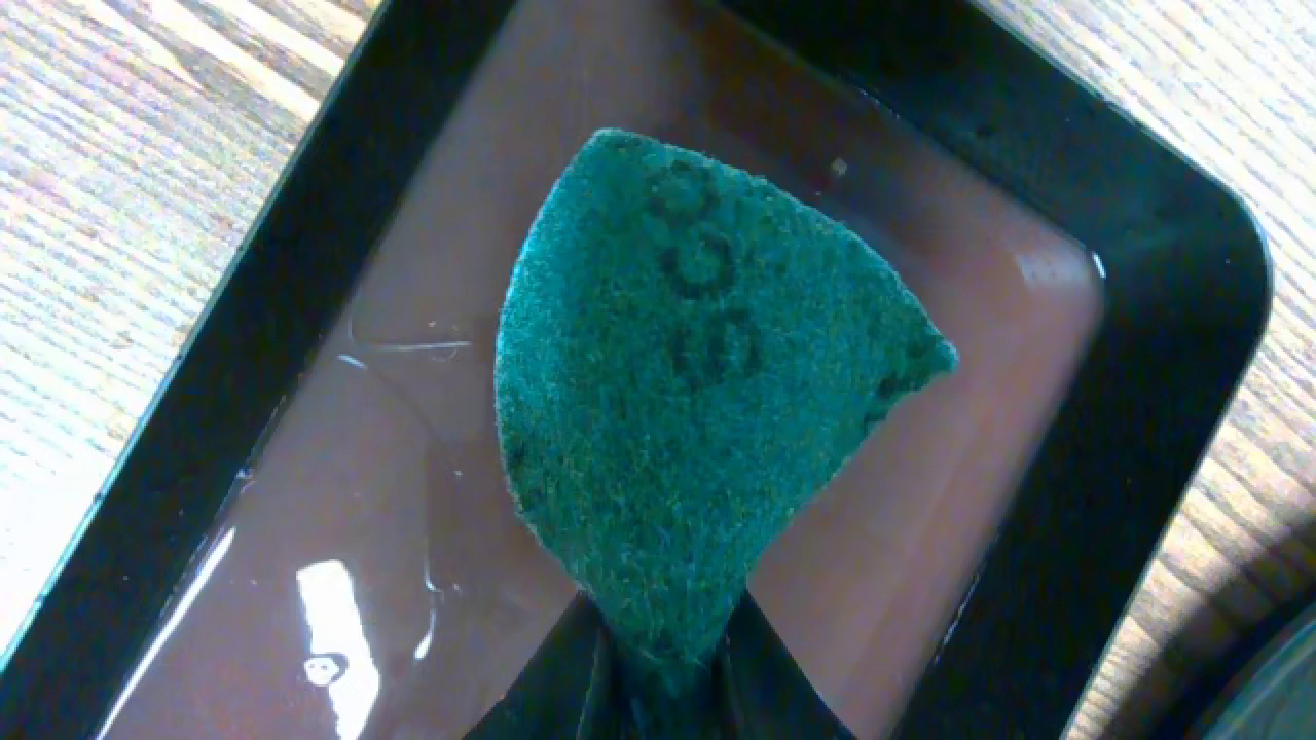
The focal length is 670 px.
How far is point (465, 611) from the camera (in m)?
0.16
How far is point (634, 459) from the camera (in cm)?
7.5
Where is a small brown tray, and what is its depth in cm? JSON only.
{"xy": [1152, 245], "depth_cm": 16.4}
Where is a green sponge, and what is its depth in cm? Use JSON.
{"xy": [700, 412], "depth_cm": 7.5}
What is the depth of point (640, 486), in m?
0.07
